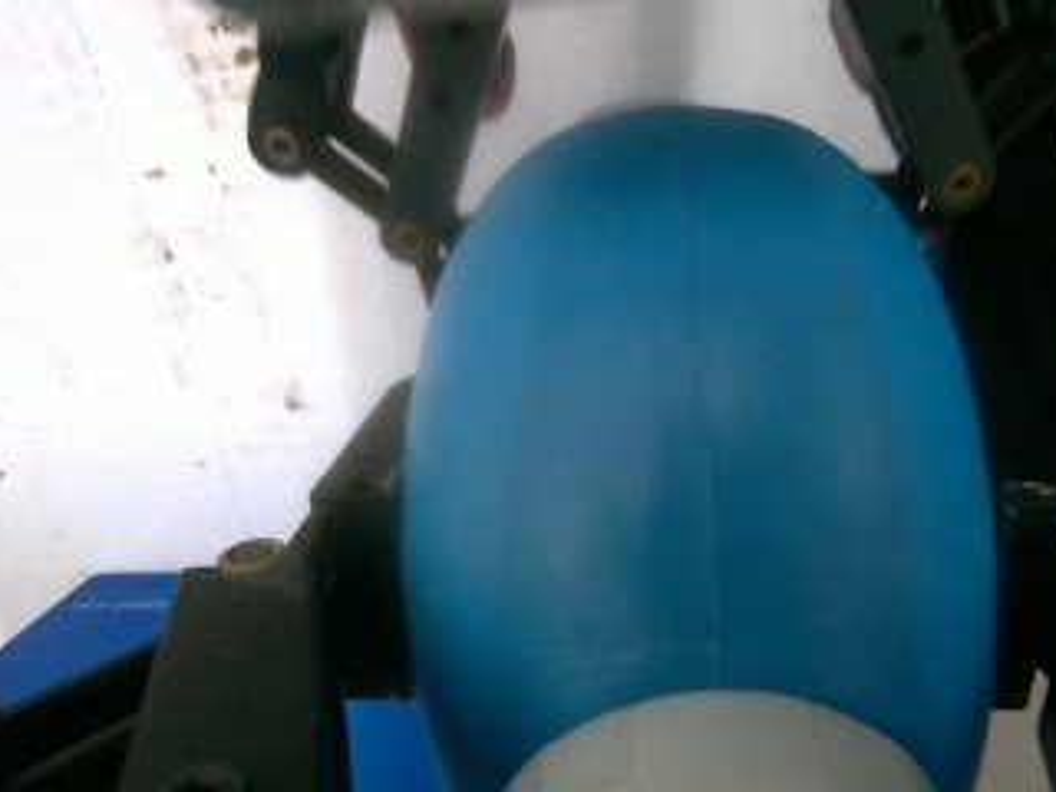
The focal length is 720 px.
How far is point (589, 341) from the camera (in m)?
0.070
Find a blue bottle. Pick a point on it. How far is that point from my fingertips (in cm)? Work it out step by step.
Where the fingertips would meet: at (652, 437), depth ≈ 11.2 cm
Blue bottle: at (697, 447), depth ≈ 6.6 cm
Ahead = object depth − fingertip depth = 6.6 − 11.2 = -4.6 cm
Right of the fingertips ≈ 0.0 cm
Down from the fingertips ≈ -0.2 cm
Total distance = √(ahead² + right² + down²) = √((-4.6)² + 0.0² + (-0.2)²) = 4.6 cm
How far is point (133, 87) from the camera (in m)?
0.260
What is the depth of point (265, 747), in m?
0.052
